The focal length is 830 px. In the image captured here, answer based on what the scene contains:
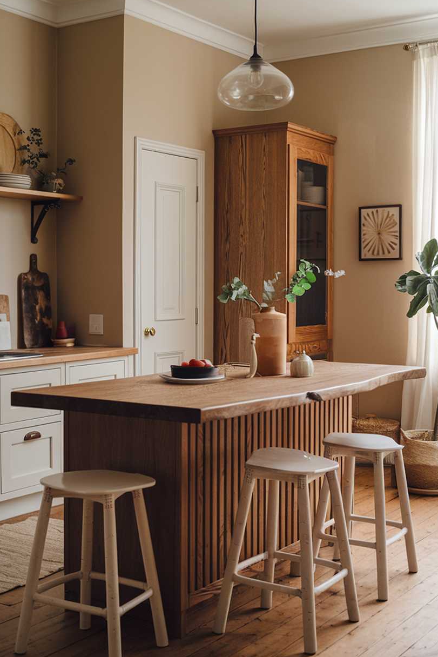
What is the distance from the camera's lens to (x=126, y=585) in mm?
2870

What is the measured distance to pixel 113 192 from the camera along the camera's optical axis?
4.88m

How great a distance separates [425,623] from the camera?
2962 millimetres

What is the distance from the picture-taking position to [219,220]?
5.61 meters

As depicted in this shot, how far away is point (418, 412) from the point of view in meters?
5.28

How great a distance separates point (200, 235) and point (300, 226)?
2.18 feet

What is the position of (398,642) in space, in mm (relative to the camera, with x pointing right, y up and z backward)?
(602, -1052, -2798)

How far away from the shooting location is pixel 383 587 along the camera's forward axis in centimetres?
318

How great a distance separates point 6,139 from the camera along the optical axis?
15.6 feet

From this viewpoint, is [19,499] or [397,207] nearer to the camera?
[19,499]

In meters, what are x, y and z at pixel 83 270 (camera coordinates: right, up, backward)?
(-0.82, 0.35, -5.03)

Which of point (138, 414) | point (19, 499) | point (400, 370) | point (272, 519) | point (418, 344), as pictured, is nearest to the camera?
point (138, 414)

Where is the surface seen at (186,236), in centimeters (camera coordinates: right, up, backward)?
(-21, 60, -536)

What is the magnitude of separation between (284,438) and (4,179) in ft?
7.27

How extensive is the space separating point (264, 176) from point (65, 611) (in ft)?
10.4

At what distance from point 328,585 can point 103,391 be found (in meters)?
1.00

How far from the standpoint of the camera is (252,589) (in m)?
3.36

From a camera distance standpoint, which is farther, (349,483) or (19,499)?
(19,499)

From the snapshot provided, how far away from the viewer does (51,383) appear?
14.6 feet

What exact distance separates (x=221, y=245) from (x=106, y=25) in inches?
62.3

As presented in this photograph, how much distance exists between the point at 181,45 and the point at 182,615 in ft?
12.1

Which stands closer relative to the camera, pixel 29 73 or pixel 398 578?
pixel 398 578

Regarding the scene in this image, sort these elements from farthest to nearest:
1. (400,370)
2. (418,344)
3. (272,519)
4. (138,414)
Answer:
(418,344) → (400,370) → (272,519) → (138,414)
